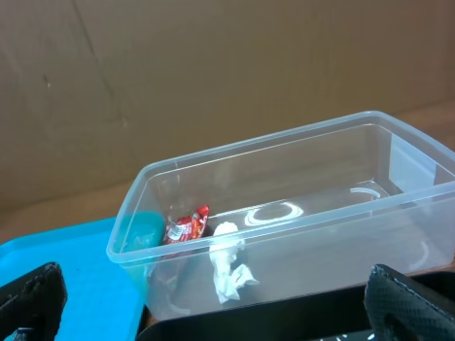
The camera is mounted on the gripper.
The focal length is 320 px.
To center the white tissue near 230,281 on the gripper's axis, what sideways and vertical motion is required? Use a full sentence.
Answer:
Aligning the claw with the white tissue near 230,281 in the gripper frame takes 15 mm to the right and 145 mm down.
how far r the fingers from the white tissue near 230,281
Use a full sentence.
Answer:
The white tissue near 230,281 lies roughly 207 mm from the fingertips.
